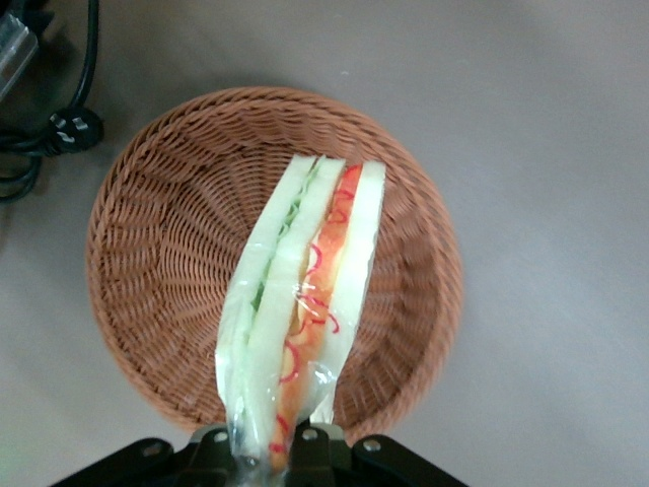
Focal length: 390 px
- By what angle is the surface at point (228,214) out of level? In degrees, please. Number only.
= 2
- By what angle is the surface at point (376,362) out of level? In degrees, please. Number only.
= 51
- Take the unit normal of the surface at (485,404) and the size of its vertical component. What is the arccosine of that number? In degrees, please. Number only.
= 0
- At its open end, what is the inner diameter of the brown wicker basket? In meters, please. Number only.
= 0.264
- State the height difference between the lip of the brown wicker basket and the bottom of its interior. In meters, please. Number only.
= 0.042
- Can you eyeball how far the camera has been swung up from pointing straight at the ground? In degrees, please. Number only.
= 13
